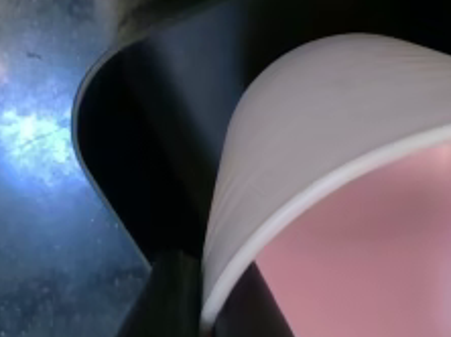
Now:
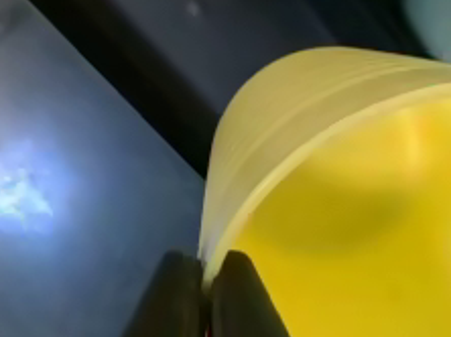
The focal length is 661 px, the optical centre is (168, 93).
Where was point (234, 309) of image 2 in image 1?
on the gripper
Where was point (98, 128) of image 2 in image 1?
out of view
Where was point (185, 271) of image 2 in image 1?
on the gripper
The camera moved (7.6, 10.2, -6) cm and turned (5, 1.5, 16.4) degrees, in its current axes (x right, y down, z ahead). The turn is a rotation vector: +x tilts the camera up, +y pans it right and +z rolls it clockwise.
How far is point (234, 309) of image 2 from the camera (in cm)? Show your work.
Same point in image 1: it moves with the camera, so can't triangulate
Depth by eye ≈ 8.1 cm
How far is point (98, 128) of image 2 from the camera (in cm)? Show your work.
Same point in image 1: out of view, so can't triangulate
Depth by eye ≈ 27.1 cm
